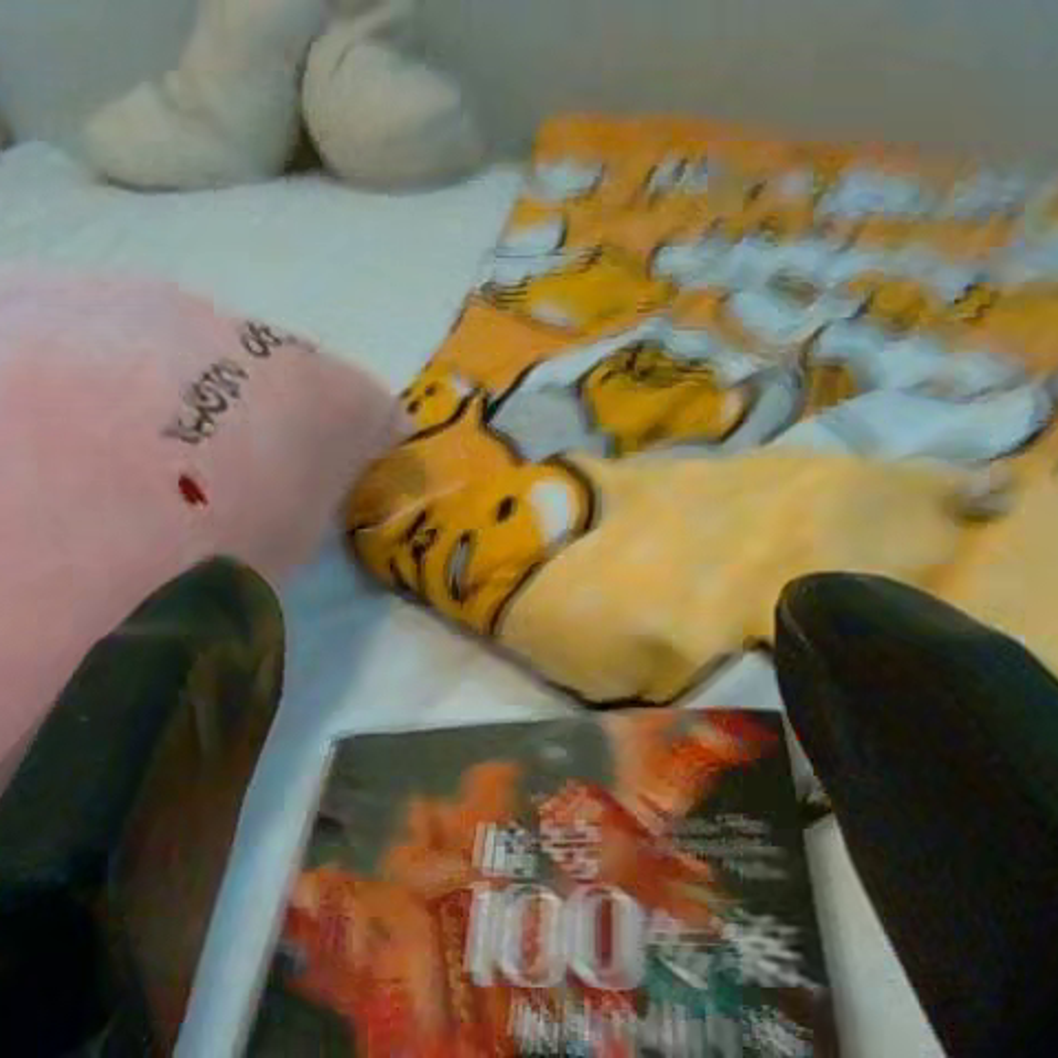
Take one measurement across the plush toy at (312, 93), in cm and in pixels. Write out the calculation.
Real span ≈ 37.4 cm
Endpoints: (126, 95), (458, 92)
Span in the image = √((458 - 126)² + (95 - 92)²) = 332 px
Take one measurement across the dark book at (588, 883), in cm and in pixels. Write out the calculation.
Real span ≈ 13.1 cm
Endpoints: (294, 883), (807, 883)
Span in the image = 807 - 294 = 513 px
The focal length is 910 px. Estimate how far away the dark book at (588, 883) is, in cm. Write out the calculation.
Depth = focal length × real span / span in the image = 910 × 13.1 / 513 = 23.2 cm
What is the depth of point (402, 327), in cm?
63.9
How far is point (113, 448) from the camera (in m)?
0.249
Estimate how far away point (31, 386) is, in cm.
25.4
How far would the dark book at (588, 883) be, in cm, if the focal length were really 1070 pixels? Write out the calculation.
Depth = focal length × real span / span in the image = 1070 × 13.1 / 513 = 27.3 cm
